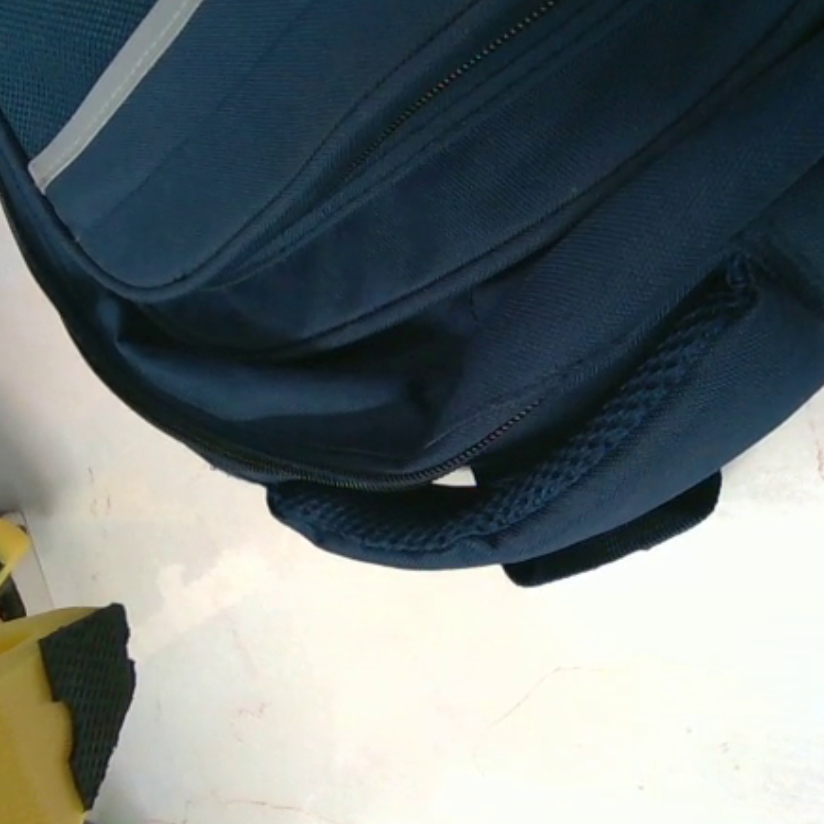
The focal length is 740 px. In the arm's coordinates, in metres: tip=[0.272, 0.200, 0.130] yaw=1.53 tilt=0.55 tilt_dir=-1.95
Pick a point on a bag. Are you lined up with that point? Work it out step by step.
Bag: pixel (503, 106)
Spot straight below the gripper: (642, 478)
Error right in the image ≈ -0.033 m
Error up in the image ≈ 0.070 m
Image right, in the arm's axes = (cos(yaw), sin(yaw)) = (cos(1.53), sin(1.53)) = (0.041, 0.999)
Image up, in the arm's axes = (-sin(yaw), cos(yaw)) = (-0.999, 0.041)
Move = error right × image right + error up × image up = -0.033 × (0.041, 0.999) + 0.070 × (-0.999, 0.041) = (-0.071, -0.030) m
New position = tip + move = (0.272, 0.200) + (-0.071, -0.030) = (0.201, 0.170) m
Distance to move = √((-0.071)² + (-0.030)²) = 0.077 m
Lined up (within 0.02 m)? 0.077 ≥ 0.02, so no
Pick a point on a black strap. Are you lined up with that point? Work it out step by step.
Black strap: pixel (692, 505)
Spot straight below the gripper: (642, 478)
Error right in the image ≈ 0.004 m
Error up in the image ≈ -0.017 m
Image right, in the arm's axes = (cos(yaw), sin(yaw)) = (cos(1.53), sin(1.53)) = (0.041, 0.999)
Image up, in the arm's axes = (-sin(yaw), cos(yaw)) = (-0.999, 0.041)
Move = error right × image right + error up × image up = 0.004 × (0.041, 0.999) + (-0.017) × (-0.999, 0.041) = (0.017, 0.003) m
New position = tip + move = (0.272, 0.200) + (0.017, 0.003) = (0.289, 0.203) m
Distance to move = √(0.017² + 0.003²) = 0.017 m
Lined up (within 0.02 m)? 0.017 < 0.02, so yes
